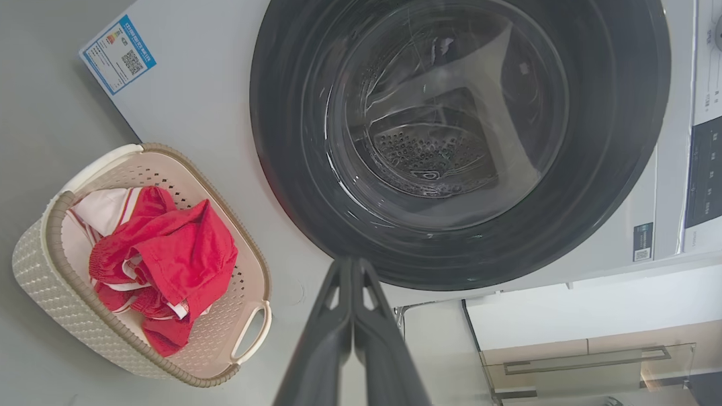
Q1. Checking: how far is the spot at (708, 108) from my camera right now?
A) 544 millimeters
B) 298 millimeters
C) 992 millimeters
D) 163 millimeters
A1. B)

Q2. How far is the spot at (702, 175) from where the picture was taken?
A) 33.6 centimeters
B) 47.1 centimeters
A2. A)

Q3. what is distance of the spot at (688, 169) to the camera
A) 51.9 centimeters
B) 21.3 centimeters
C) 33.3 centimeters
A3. C)

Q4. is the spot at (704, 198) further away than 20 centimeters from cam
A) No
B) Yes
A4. B)

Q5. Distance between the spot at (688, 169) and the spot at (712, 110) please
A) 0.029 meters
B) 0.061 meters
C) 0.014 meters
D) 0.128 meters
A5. B)

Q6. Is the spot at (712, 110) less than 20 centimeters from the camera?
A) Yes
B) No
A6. B)

